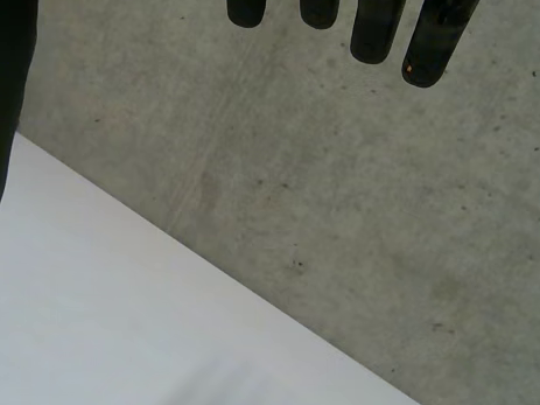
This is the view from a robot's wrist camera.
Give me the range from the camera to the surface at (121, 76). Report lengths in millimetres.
748 mm

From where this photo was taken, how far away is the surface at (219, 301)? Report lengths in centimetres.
62.9 cm

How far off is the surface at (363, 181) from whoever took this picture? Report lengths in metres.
0.655 m

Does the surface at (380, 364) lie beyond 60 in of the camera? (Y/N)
N

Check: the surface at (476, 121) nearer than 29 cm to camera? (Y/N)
N

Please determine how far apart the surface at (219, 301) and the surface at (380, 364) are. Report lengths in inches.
9.8 in

